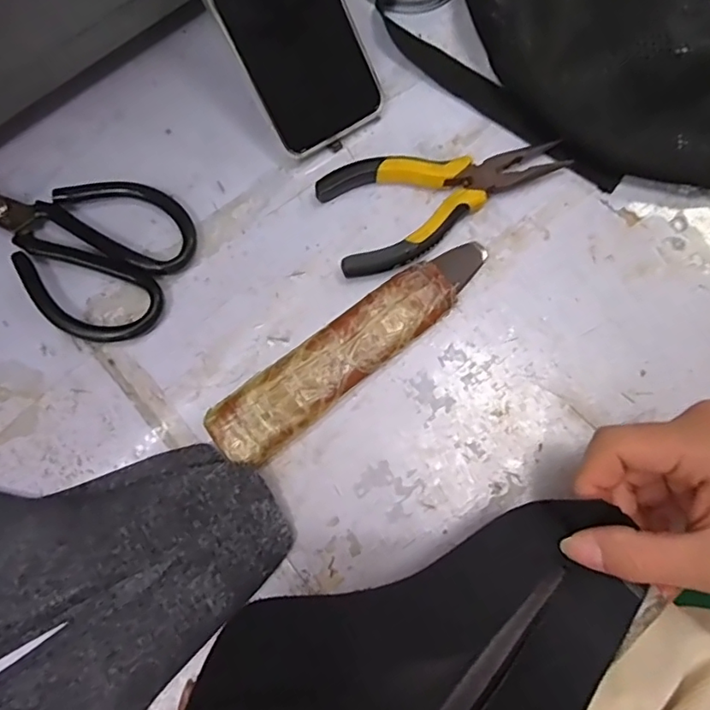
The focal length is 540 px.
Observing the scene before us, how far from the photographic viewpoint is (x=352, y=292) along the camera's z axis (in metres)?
0.332

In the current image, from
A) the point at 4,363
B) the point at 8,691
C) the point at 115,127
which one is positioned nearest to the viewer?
the point at 8,691

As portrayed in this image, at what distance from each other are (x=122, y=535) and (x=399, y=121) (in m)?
0.304

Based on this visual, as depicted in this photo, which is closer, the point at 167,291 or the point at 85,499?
the point at 85,499

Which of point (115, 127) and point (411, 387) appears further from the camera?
point (115, 127)

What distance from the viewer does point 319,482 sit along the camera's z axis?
12.06 inches

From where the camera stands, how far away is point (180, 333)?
32.4cm

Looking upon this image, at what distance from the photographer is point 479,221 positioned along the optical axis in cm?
34.5

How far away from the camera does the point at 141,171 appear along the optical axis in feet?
1.128

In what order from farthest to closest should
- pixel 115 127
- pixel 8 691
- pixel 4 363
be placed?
pixel 115 127
pixel 4 363
pixel 8 691

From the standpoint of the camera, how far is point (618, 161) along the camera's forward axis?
345mm

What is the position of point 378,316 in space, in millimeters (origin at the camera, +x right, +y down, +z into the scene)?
(13, -22, 311)

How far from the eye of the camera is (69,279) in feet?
1.078

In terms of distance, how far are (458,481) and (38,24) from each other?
1.167ft

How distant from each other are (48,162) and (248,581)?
28.8cm

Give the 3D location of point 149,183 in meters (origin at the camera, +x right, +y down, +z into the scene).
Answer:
(-0.131, -0.109, 0.342)

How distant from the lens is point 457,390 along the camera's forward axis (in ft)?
1.044

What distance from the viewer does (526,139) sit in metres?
0.360

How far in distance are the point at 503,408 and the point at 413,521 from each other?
83 mm

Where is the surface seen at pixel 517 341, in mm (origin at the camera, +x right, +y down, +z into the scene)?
(97, -8, 326)

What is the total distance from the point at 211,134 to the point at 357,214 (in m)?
0.112

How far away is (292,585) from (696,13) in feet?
1.308
